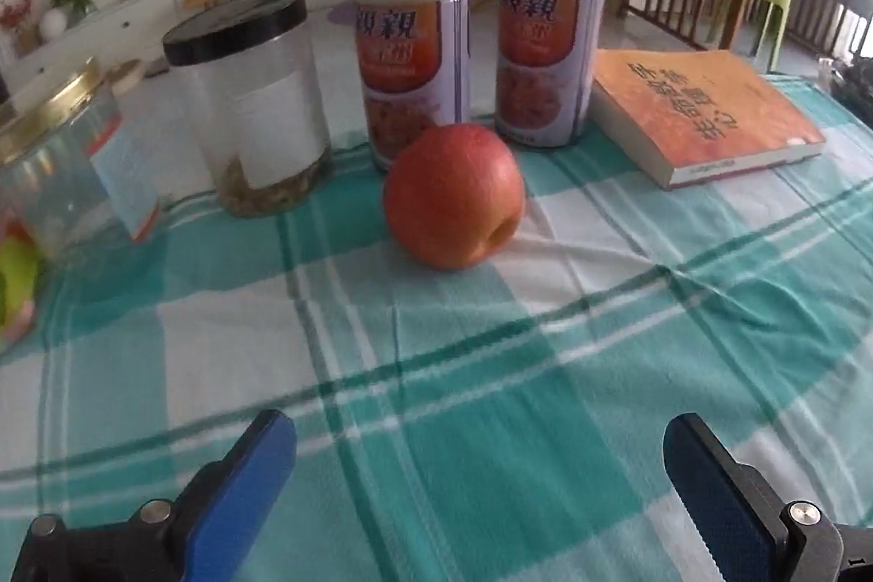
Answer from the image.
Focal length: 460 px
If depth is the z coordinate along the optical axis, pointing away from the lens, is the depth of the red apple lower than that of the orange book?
Yes.
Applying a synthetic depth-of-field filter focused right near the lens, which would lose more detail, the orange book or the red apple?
The orange book.
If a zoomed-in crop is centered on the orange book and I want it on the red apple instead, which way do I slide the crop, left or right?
Left.
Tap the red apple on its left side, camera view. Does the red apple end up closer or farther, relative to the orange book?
Closer.
